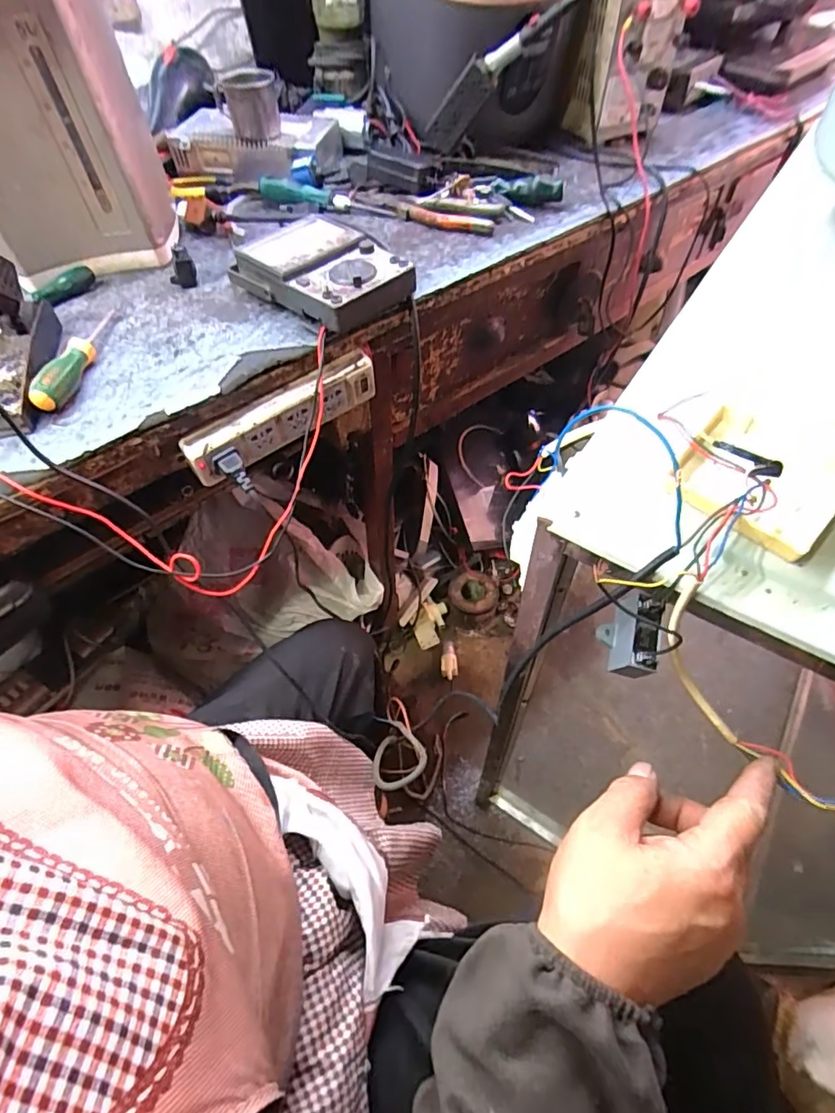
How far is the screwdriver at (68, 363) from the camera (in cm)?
52.2
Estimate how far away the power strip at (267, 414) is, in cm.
55.7
